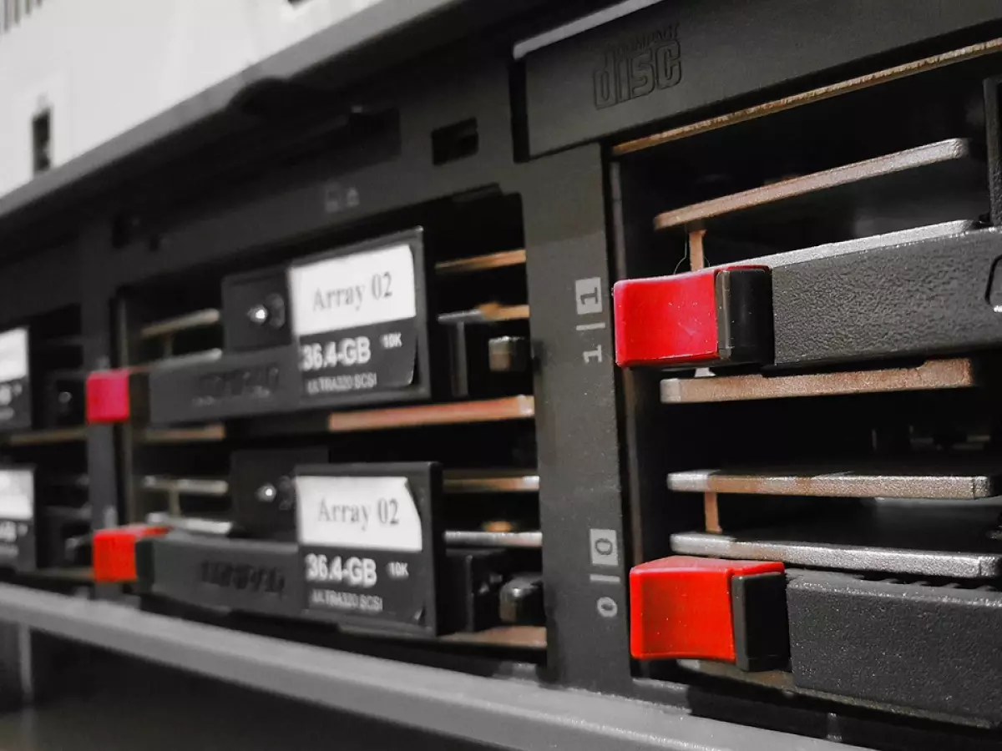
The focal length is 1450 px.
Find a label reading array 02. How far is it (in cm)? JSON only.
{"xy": [370, 542], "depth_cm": 18.8}
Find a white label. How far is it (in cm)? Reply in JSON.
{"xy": [352, 290], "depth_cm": 19.0}
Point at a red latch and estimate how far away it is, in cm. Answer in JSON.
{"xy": [695, 316], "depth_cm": 15.7}
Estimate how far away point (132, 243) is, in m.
0.239
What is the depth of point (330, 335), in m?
0.193
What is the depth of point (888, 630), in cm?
14.7
